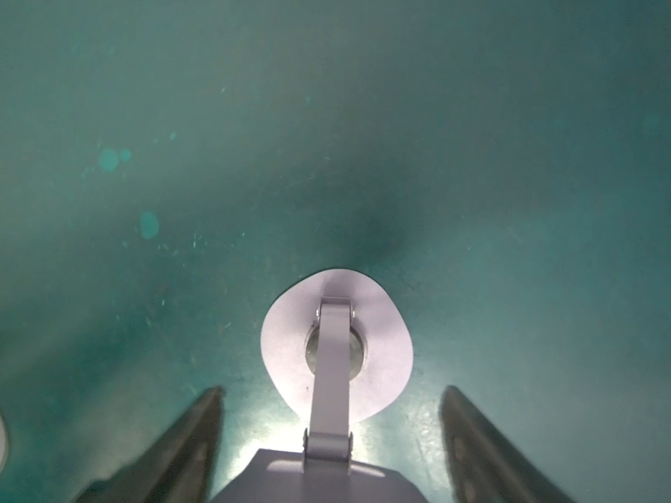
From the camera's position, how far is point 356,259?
15.7cm

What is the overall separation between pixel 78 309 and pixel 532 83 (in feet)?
0.93

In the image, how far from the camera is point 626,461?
0.513 feet

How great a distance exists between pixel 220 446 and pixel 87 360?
9.7cm

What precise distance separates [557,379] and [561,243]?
69 mm

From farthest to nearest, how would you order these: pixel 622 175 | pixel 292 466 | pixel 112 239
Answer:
pixel 112 239 → pixel 622 175 → pixel 292 466

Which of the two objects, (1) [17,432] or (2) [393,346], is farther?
(1) [17,432]

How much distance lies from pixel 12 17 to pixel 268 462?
263 mm

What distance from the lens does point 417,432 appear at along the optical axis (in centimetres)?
16.4

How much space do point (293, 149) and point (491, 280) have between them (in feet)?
0.41

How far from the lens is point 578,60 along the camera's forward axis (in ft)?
0.46

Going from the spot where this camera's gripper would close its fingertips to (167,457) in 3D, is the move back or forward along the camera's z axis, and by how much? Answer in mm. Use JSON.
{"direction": "back", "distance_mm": 31}

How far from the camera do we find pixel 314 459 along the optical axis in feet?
0.30

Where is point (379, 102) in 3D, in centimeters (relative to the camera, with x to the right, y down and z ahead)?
(2.3, -7.4, 14.8)

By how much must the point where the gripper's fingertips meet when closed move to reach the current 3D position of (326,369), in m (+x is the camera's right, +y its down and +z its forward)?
(-0.002, 0.000, 0.029)

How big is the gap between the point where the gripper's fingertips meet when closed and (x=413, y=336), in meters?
0.08

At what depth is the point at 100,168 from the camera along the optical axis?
0.537 feet

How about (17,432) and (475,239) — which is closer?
(475,239)

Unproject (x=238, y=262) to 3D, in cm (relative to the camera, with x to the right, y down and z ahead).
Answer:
(-5.5, 0.6, 16.2)

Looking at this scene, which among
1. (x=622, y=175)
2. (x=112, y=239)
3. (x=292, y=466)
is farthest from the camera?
(x=112, y=239)

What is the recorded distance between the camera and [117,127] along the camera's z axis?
16.0cm

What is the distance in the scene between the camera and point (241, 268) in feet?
0.53

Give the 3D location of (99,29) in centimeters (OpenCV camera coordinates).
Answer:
(-13.5, -11.9, 15.6)

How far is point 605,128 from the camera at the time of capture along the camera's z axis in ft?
0.46

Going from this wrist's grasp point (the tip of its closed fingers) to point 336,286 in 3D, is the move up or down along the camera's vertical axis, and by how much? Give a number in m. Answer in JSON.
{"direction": "up", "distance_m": 0.030}

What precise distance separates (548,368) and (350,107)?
0.17 m
